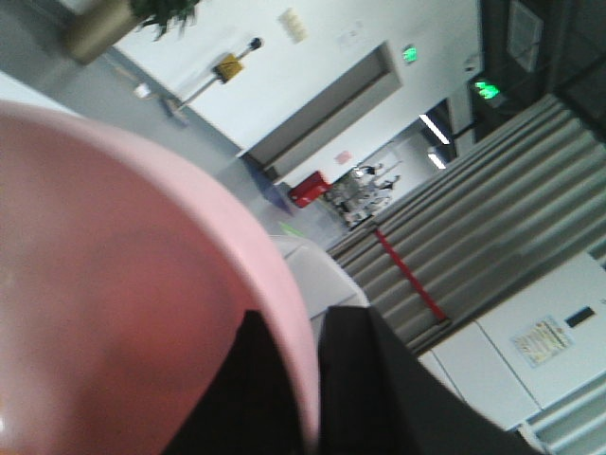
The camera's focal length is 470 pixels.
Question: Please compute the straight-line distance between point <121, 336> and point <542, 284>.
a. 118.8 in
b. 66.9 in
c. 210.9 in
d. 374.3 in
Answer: a

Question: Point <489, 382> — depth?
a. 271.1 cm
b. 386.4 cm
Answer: a

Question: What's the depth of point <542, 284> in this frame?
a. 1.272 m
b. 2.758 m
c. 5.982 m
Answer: b

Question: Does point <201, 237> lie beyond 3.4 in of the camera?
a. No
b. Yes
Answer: b

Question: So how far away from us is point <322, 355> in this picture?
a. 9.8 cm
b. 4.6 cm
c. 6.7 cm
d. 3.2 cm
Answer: a

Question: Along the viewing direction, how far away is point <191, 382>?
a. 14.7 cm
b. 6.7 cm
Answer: a

